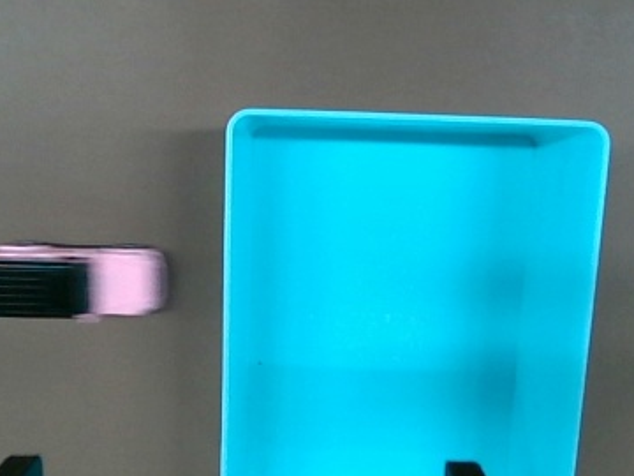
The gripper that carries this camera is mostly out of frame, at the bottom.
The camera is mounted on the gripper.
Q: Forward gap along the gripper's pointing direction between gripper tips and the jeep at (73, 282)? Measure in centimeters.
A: That'd be 30.2 cm.
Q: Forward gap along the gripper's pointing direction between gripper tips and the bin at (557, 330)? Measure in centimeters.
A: That'd be 30.5 cm.
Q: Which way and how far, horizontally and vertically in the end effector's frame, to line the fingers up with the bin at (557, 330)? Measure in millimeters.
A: The gripper should go 197 mm right and 49 mm down.
